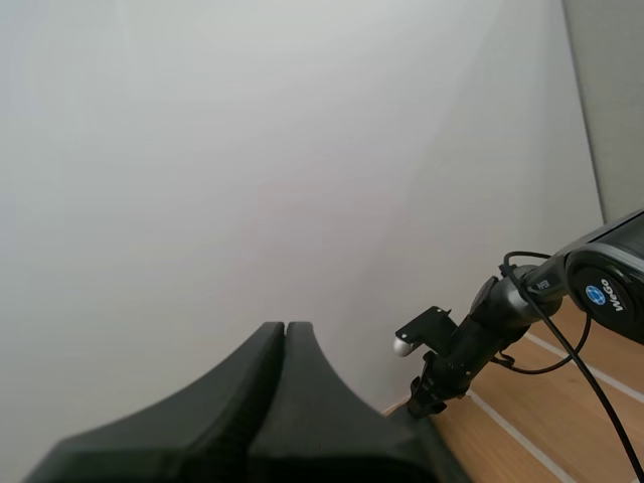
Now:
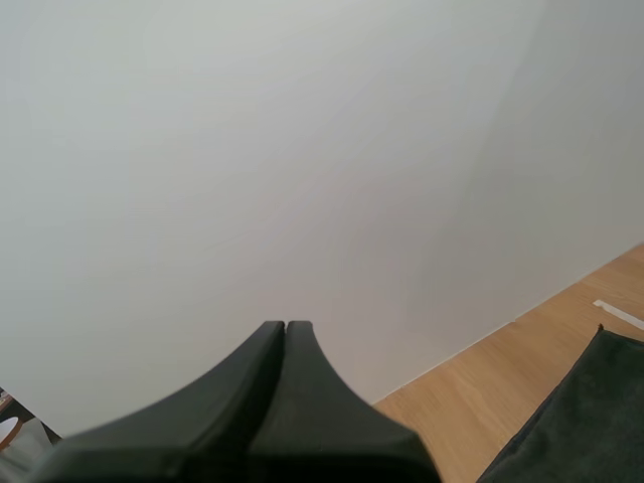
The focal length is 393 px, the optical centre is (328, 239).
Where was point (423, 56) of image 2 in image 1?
[341, 161]
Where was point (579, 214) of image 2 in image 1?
[467, 304]
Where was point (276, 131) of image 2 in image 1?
[197, 213]
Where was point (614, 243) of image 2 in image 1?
hidden
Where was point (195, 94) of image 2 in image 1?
[118, 172]
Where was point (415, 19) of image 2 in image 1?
[337, 129]
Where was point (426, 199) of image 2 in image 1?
[334, 284]
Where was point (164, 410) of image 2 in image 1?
on the gripper
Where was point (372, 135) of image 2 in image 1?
[289, 224]
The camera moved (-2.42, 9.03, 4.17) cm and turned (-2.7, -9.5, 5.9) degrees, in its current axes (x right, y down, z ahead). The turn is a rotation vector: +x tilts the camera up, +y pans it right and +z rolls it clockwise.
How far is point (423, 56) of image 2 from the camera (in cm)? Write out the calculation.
In image 1: (341, 161)
Lens distortion: small
Corrected for the turn = (341, 161) rotated by (2.7, 9.5, -5.9) degrees = (398, 136)
Parallax in y = 136 − 56 = 80 px
Pixels from centre = 136 − 239 = -103 px
Depth = (focal length × move down − pixels from centre × move ahead) ÷ parallax = (393 × 9.03 − (-103) × 4.17) ÷ 80 = (3548.79 − (-429.51)) ÷ 80 = 3978.3 ÷ 80 = 49.7 cm
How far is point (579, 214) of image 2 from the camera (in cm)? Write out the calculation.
In image 1: (467, 304)
Lens distortion: small
Corrected for the turn = (467, 304) rotated by (2.7, 9.5, -5.9) degrees = (550, 270)
Parallax in y = 270 − 214 = 56 px
Pixels from centre = 270 − 239 = 31 px
Depth = (focal length × move down − pixels from centre × move ahead) ÷ parallax = (393 × 9.03 − 31 × 4.17) ÷ 56 = (3548.79 − 129.27) ÷ 56 = 3419.52 ÷ 56 = 61.1 cm
